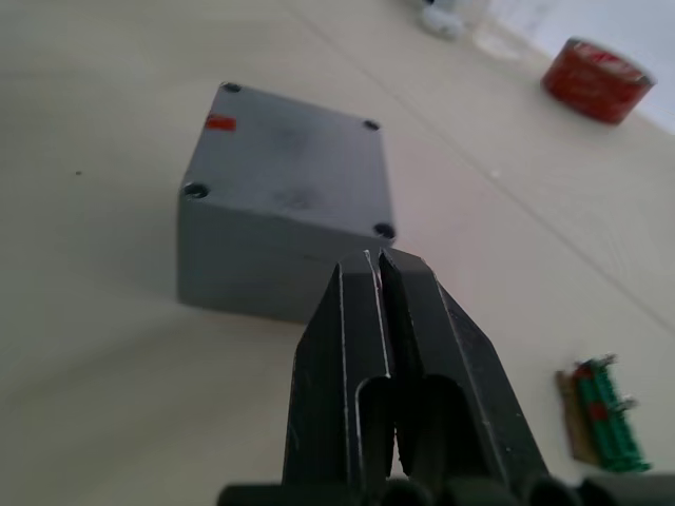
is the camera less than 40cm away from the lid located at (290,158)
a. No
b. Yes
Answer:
b. Yes
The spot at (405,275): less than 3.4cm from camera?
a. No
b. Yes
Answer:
a. No
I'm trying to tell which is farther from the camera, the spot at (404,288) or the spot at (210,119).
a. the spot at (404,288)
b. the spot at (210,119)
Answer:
b. the spot at (210,119)
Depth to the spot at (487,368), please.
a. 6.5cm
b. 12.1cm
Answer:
a. 6.5cm
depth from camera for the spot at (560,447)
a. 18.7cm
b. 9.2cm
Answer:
a. 18.7cm
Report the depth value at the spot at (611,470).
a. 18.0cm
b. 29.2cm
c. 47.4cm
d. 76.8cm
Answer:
a. 18.0cm
